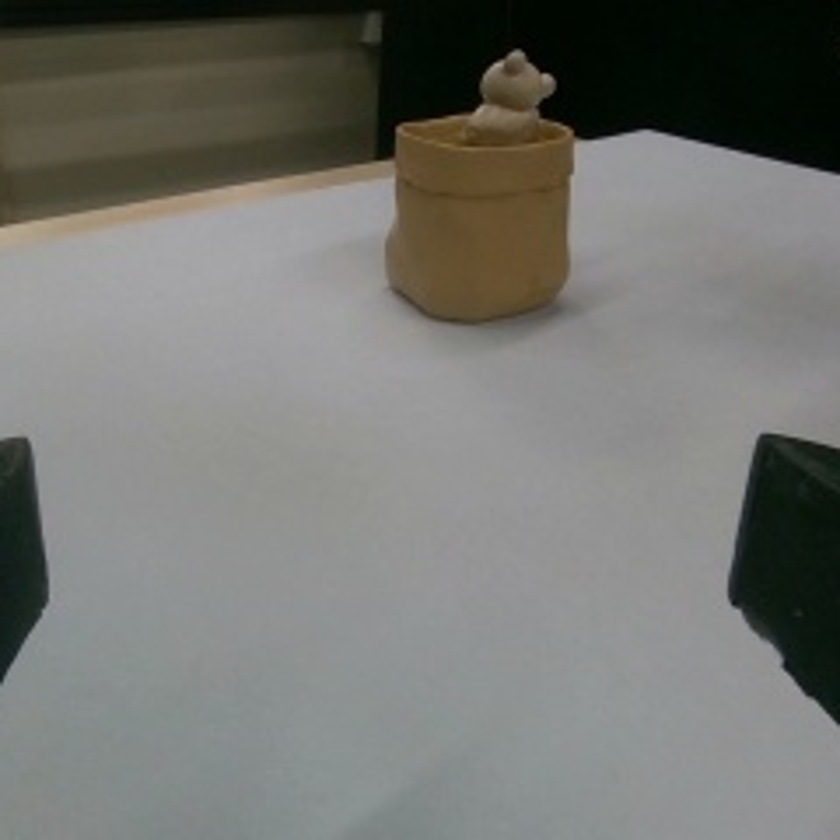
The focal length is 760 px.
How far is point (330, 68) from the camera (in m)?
1.70
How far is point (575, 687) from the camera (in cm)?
18.2
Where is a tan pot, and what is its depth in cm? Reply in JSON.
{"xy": [474, 243], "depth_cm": 32.2}
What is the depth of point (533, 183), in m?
0.31
